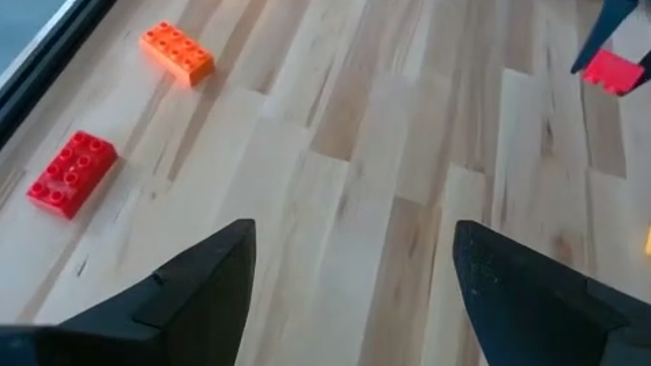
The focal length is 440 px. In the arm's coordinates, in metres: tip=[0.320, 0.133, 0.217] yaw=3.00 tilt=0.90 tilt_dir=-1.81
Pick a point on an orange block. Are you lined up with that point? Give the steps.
Orange block: pixel (179, 53)
Spot straight below the gripper: (300, 365)
Offset right in the image ~ -0.117 m
Offset up in the image ~ 0.251 m
Image right, in the arm's axes = (cos(yaw), sin(yaw)) = (cos(3.00), sin(3.00)) = (-0.990, 0.141)
Image up, in the arm's axes = (-sin(yaw), cos(yaw)) = (-0.141, -0.990)
Move = offset right * image right + offset up * image up = -0.117 * (-0.990, 0.141) + 0.251 * (-0.141, -0.990) = (0.080, -0.265) m
Target = tip + move = (0.320, 0.133) + (0.080, -0.265) = (0.400, -0.132) m
Length of the move = sqrt(0.080**2 + (-0.265)**2) = 0.277 m
Lined up (within 0.02 m)? 0.277 >= 0.02, so no
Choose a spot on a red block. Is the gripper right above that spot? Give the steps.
Red block: pixel (61, 189)
Spot straight below the gripper: (300, 365)
Offset right in the image ~ -0.180 m
Offset up in the image ~ 0.113 m
Image right, in the arm's axes = (cos(yaw), sin(yaw)) = (cos(3.00), sin(3.00)) = (-0.990, 0.141)
Image up, in the arm's axes = (-sin(yaw), cos(yaw)) = (-0.141, -0.990)
Move = offset right * image right + offset up * image up = -0.180 * (-0.990, 0.141) + 0.113 * (-0.141, -0.990) = (0.162, -0.137) m
Target = tip + move = (0.320, 0.133) + (0.162, -0.137) = (0.482, -0.004) m
Length of the move = sqrt(0.162**2 + (-0.137)**2) = 0.212 m
Lined up (within 0.02 m)? 0.212 >= 0.02, so no
